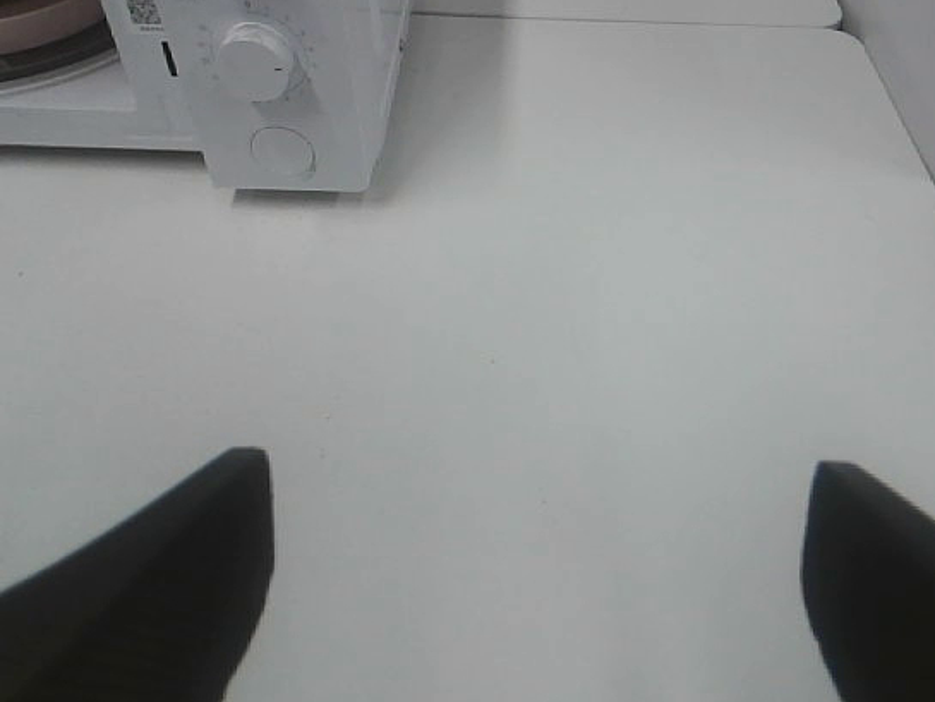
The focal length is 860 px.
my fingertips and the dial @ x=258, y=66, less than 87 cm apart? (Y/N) Y
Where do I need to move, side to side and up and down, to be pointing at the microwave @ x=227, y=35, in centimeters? left by 15.6 and up by 3.7
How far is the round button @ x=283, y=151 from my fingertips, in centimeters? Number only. 41.8
